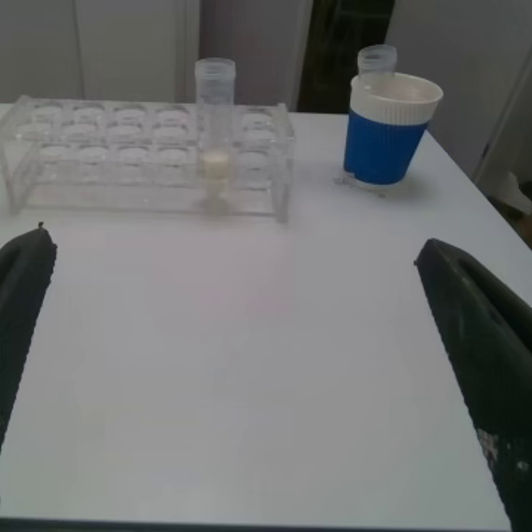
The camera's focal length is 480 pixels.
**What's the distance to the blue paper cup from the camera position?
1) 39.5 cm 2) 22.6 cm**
1)

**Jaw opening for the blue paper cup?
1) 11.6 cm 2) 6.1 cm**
2)

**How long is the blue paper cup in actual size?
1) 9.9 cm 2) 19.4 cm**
1)

